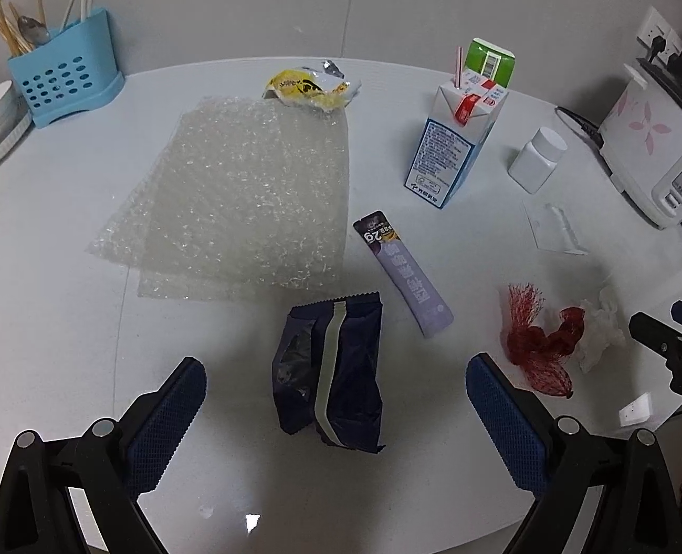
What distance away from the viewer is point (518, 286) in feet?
0.80

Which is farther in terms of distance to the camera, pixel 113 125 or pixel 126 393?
pixel 113 125

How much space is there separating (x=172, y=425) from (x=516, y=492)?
226mm

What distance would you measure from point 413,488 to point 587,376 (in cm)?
18.3

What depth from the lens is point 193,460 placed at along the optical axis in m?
0.16

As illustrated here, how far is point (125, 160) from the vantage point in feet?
0.84

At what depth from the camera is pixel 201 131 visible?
0.925 feet

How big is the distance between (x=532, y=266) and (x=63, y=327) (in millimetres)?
397

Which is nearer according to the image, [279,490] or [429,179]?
[279,490]

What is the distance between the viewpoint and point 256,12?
29.9 centimetres

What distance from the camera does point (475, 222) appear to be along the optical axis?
0.886 feet

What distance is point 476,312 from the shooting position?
22.9 centimetres

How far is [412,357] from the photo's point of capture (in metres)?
0.21

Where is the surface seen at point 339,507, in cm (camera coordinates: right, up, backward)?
(0.0, -13.8, -15.8)

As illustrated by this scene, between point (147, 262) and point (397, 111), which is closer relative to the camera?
point (147, 262)

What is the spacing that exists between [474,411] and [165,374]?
207 mm

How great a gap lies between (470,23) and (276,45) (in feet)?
0.90

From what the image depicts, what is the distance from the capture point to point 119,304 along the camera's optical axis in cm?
19.4

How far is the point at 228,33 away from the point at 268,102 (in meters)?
0.15

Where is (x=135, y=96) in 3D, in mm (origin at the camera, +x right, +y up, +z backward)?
(-266, 234, -308)

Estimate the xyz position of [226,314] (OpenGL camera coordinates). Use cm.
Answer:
(-7.6, -2.5, -20.5)

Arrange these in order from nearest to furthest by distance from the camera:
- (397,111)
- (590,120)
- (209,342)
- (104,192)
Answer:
(209,342) → (104,192) → (397,111) → (590,120)

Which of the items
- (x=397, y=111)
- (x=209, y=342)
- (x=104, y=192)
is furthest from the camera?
(x=397, y=111)
